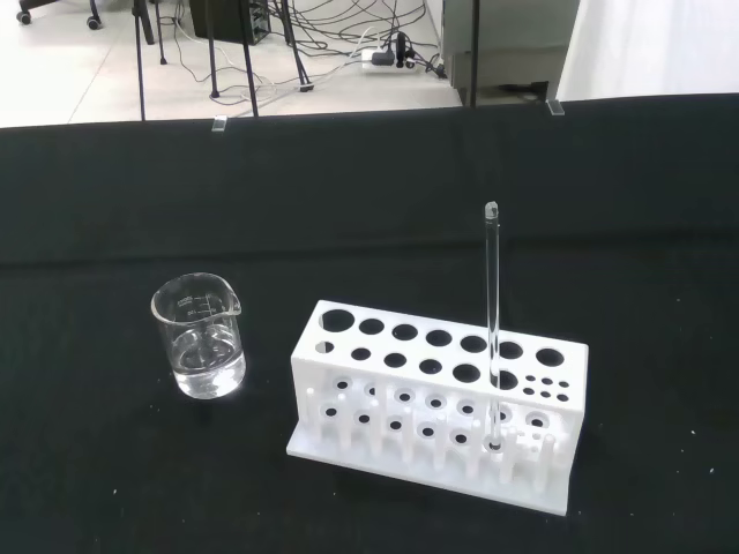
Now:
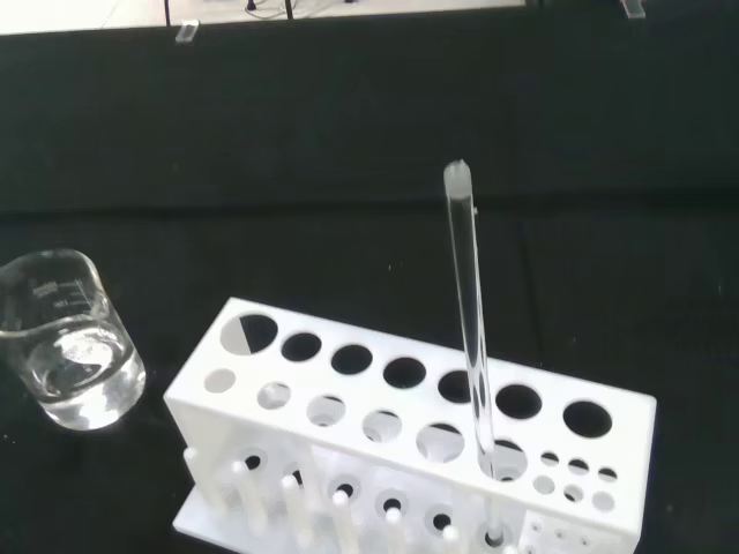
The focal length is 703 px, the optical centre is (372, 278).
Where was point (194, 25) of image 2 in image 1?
[224, 120]
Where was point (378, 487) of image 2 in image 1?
[417, 422]
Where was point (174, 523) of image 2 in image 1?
[287, 448]
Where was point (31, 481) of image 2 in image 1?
[178, 432]
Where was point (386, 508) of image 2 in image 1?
[423, 434]
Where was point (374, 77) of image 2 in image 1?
[372, 159]
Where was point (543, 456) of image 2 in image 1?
[526, 377]
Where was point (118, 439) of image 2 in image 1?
[234, 403]
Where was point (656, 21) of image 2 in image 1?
[570, 118]
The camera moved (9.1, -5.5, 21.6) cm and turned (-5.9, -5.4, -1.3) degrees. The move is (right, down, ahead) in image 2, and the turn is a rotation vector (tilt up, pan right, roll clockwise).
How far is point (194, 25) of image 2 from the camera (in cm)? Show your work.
Match in image 1: (224, 120)
Lens distortion: small
With the camera's turn undone = (224, 120) rotated by (5.9, 5.4, 1.3) degrees = (293, 42)
Parallax in x = 293 − 194 = 99 px
Pixels from centre = 293 − 372 = -79 px
Depth = (focal length × move right − pixels from centre × move ahead) ÷ parallax = (703 × 9.1 − (-79) × 21.6) ÷ 99 = (6397.3 − (-1706.4)) ÷ 99 = 8103.7 ÷ 99 = 81.9 cm
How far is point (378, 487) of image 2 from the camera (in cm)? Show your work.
Match in image 1: (417, 422)
Lens distortion: small
With the camera's turn undone = (417, 422) rotated by (5.9, 5.4, 1.3) degrees = (480, 351)
Parallax in y = 351 − 487 = -136 px
Pixels from centre = 351 − 278 = 73 px
Depth = (focal length × move down − pixels from centre × move ahead) ÷ parallax = (703 × (-5.5) − 73 × 21.6) ÷ (-136) = (-3866.5 − 1576.8) ÷ (-136) = -5443.3 ÷ (-136) = 40.0 cm
